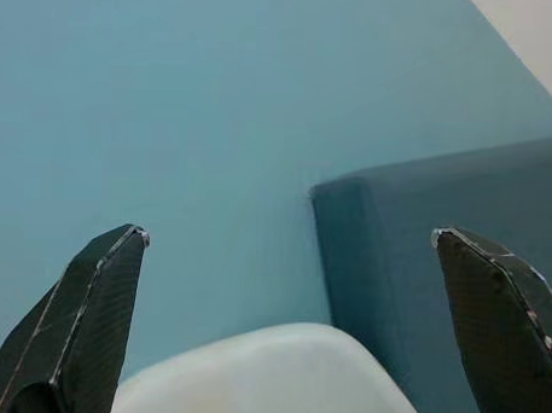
Q1. What depth would a depth sensor at the camera report for the point at [133, 256]?
A1. ~10.4 centimeters

Q2. What's the camera's distance to the point at [306, 399]?
A2. ~43.6 centimeters

Q3. From this vantage point, how far off is the point at [111, 259]?
A3. ~9.0 centimeters

Q4. Looking at this photo, would you say the point at [22, 396] is nearer to the camera than the point at [137, 389]? Yes or no?
A4. Yes

Q5. What's the z-distance of the point at [180, 405] from the camera?
A5. ~39.9 centimeters

Q6. the depth at the point at [25, 326]?
A6. ~7.5 centimeters

Q7. Based on this photo, what's the distance between the point at [25, 326] and the point at [306, 399]?
A7. ~39.6 centimeters

